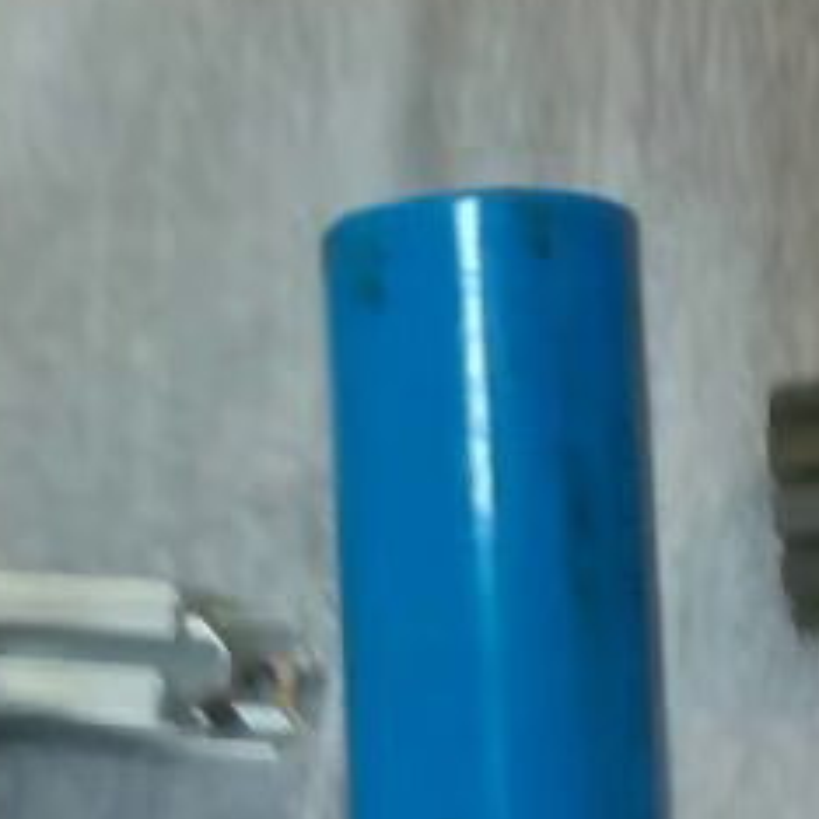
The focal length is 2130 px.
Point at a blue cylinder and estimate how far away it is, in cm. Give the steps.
Location: (495, 530)
Opposite edges: (350, 798), (661, 779)
Apparent span = sqrt((661 - 350)^2 + (798 - 779)^2) = 312 px
Actual span ≈ 1.4 cm
Distance from the camera = focal length * actual span / apparent span = 2130 * 1.4 / 312 = 9.6 cm
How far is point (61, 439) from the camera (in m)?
0.411
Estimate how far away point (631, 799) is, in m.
0.098
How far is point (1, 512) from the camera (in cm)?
41.0
